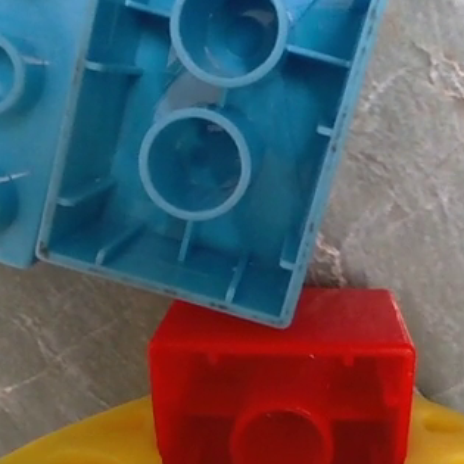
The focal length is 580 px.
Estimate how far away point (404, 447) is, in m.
0.071
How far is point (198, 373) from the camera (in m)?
0.074
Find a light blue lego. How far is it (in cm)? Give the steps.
Pixel: (232, 80)
Opposite edges: (93, 19), (356, 94)
Apparent span = √((356 − 93)² + (94 − 19)²) = 273 px
Actual span ≈ 3.2 cm
Depth = focal length × actual span / apparent span = 580 × 3.2 / 273 = 6.8 cm
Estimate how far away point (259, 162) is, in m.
0.073
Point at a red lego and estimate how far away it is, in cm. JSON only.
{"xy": [283, 433], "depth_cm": 7.5}
